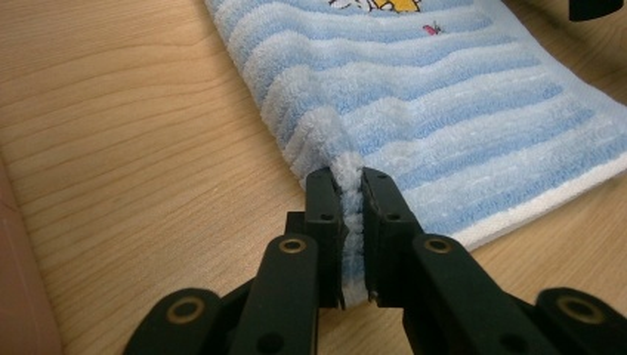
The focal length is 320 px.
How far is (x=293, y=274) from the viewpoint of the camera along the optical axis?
0.061m

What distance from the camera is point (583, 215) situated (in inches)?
5.30

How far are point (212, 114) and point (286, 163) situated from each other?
0.038m

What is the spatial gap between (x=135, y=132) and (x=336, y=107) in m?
0.078

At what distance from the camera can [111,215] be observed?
0.107 m

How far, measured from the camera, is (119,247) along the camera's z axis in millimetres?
102

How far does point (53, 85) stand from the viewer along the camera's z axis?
5.09 inches

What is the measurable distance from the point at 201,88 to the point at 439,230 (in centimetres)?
11.1

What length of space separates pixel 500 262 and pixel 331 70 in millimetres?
95

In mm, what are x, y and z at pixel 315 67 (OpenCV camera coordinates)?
(1, -41, 119)

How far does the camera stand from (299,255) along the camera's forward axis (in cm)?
6.6

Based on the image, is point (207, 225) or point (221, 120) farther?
point (221, 120)

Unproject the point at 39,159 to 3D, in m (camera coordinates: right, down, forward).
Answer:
(-0.098, -0.007, 0.113)

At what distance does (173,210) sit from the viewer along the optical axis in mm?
111

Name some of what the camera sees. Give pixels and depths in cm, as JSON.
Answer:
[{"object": "towel", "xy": [413, 117], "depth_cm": 12.4}]

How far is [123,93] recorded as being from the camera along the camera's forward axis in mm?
132

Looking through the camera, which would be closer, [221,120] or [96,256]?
[96,256]
